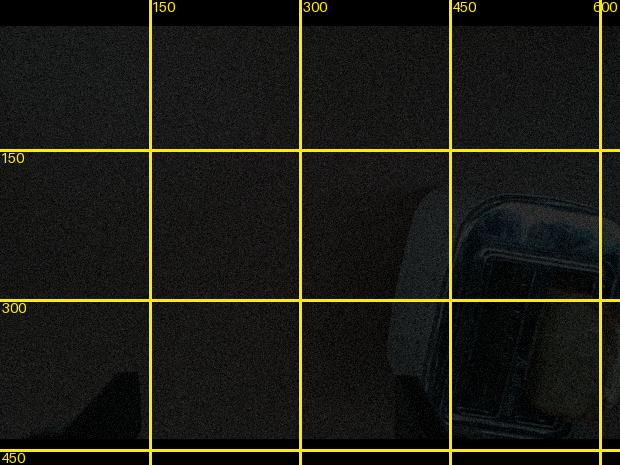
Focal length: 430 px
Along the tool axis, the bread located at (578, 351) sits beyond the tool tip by 17.2 cm.
